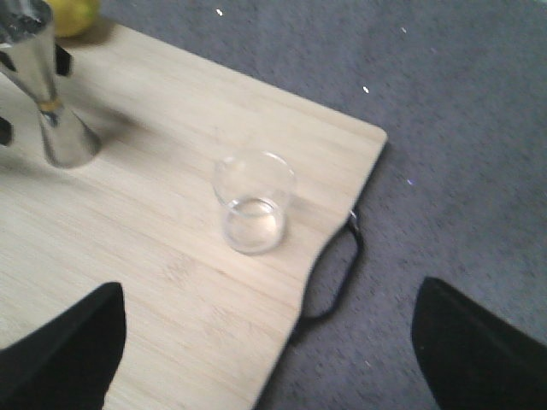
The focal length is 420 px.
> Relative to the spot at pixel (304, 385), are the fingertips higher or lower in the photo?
In the photo, the fingertips appear higher than the spot at pixel (304, 385).
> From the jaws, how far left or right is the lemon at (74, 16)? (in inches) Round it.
That's 7 inches left.
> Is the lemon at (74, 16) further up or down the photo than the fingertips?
The lemon at (74, 16) is further up in the photo.
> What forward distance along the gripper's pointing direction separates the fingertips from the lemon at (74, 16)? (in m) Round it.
Looks like 0.29 metres.
